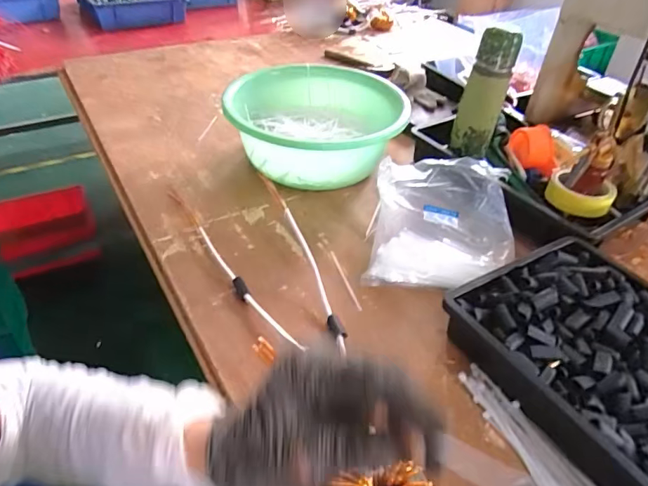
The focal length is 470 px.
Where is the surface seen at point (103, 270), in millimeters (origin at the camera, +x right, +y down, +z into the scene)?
(-719, 88, 1512)

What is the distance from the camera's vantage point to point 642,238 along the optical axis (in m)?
0.74

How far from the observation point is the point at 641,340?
1.718 feet

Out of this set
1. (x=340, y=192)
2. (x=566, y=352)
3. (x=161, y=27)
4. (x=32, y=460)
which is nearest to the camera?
(x=32, y=460)

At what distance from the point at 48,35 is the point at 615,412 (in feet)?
5.06

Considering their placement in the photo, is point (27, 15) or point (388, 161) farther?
point (27, 15)

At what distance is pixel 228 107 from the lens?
2.492 ft

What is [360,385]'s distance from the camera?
0.22 metres

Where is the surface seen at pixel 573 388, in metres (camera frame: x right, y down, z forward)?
(0.252, 0.146, 0.474)

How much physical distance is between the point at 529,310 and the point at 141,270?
4.296ft

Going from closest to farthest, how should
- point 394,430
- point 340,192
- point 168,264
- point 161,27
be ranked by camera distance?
point 394,430 < point 168,264 < point 340,192 < point 161,27

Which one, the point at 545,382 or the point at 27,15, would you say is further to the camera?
the point at 27,15

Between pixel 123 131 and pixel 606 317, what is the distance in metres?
0.85

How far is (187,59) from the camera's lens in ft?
3.98

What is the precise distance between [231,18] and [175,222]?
1116 millimetres

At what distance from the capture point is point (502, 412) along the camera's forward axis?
0.49 metres

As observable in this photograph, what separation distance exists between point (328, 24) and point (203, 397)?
1.45 m

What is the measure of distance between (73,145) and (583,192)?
221.5 centimetres

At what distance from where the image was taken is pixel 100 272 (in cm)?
150.1

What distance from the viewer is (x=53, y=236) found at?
150.9 cm

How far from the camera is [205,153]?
2.828 ft

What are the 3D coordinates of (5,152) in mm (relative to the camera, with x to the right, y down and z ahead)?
(-1474, -418, 2142)

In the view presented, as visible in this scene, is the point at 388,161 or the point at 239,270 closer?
the point at 239,270
